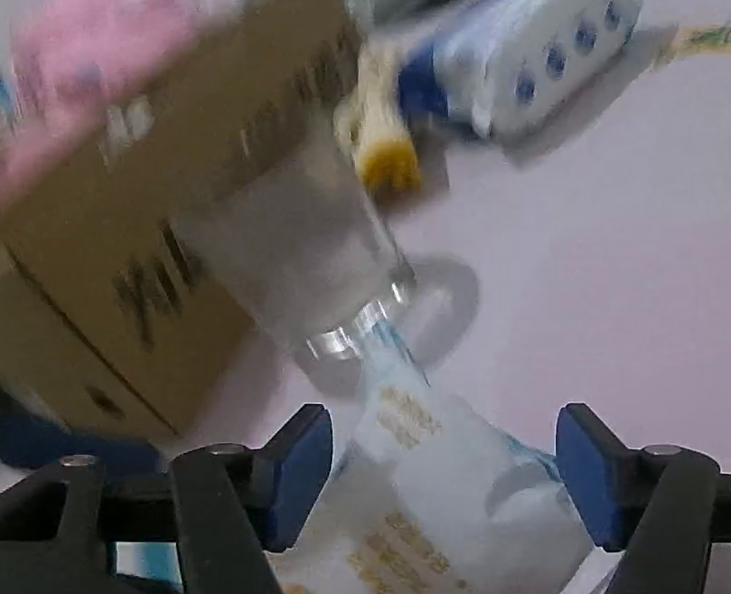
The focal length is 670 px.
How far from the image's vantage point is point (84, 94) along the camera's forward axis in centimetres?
81.3

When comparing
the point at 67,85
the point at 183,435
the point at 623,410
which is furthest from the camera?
the point at 67,85

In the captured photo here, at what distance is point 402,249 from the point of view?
0.295m

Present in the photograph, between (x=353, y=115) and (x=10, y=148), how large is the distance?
46.0cm

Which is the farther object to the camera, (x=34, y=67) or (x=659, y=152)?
(x=34, y=67)

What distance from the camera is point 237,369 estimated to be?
302 millimetres

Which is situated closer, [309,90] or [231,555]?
[231,555]

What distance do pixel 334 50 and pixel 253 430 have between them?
22.9 centimetres

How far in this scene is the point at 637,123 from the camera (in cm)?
26.8

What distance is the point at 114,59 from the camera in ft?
2.648

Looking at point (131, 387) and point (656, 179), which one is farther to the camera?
point (131, 387)

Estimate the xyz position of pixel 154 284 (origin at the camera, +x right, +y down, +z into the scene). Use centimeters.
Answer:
(-9.2, -0.5, 28.5)

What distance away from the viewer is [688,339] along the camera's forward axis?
173 millimetres

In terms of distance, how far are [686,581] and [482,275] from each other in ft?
0.640

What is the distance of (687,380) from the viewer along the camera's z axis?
0.163 meters

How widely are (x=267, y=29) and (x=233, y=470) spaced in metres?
0.292

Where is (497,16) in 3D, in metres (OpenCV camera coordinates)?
(0.062, -0.136, 0.304)

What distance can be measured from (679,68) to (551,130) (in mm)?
71

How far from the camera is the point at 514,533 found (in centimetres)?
11.3

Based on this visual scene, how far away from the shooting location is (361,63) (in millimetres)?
369

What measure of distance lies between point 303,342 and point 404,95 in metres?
0.155

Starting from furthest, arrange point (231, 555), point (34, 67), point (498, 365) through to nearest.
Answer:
point (34, 67), point (498, 365), point (231, 555)

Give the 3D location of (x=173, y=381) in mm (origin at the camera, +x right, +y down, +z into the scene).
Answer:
(-85, 37, 290)
